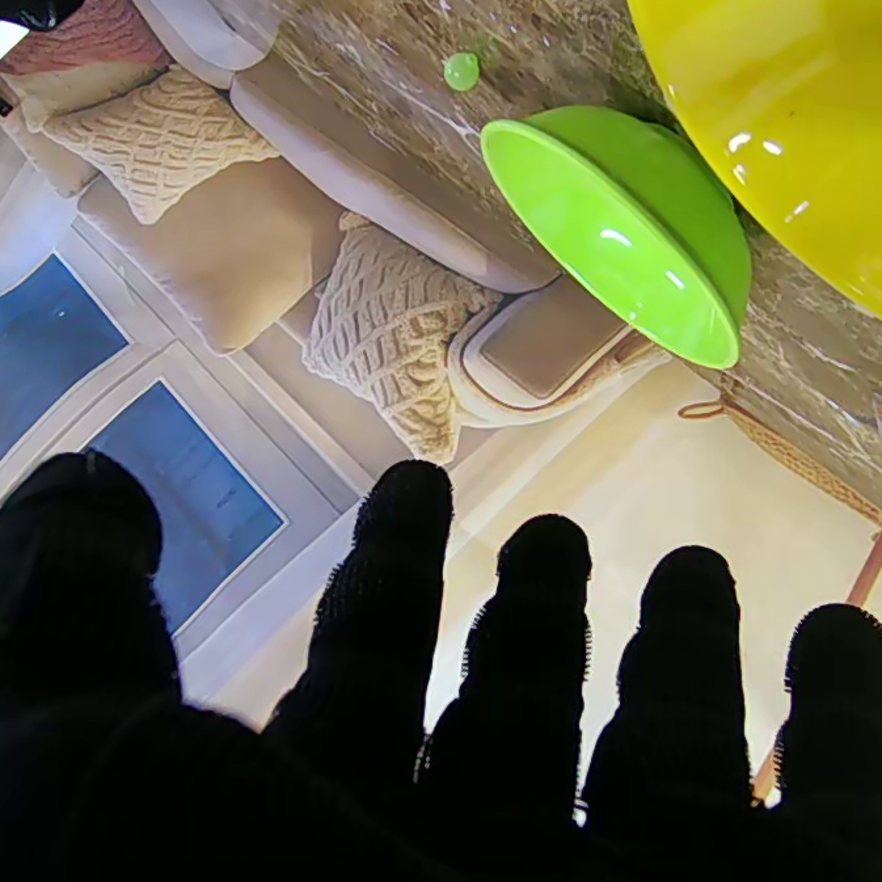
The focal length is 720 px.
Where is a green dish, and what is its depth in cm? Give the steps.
Position in the image: (621, 202)
Endpoints: (536, 115), (741, 320)
Apparent size = sqrt((741 - 536)^2 + (320 - 115)^2) = 290 px
Physical size ≈ 10.9 cm
Distance = focal length * physical size / apparent size = 720 * 10.9 / 290 = 27.1 cm
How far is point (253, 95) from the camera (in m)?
0.804
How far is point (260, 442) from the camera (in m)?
0.648
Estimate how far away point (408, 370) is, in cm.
64.4
